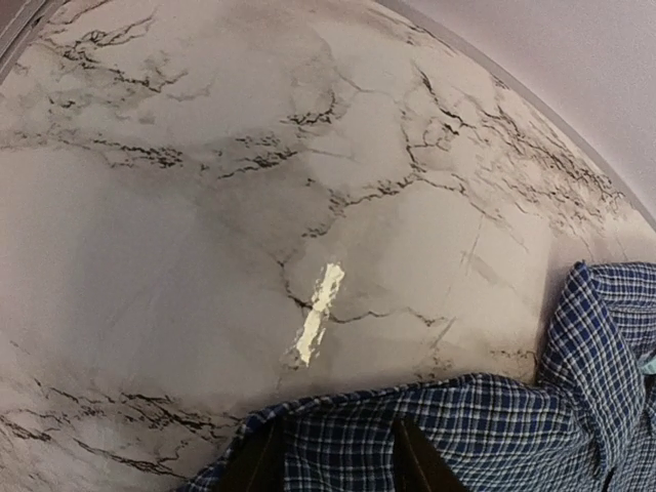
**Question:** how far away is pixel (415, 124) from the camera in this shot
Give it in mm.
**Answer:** 119

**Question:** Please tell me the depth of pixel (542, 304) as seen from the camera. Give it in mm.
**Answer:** 129

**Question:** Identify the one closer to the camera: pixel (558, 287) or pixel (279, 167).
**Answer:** pixel (279, 167)

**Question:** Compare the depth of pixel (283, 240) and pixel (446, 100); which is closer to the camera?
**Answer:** pixel (283, 240)

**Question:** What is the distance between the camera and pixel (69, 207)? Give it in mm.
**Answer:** 85

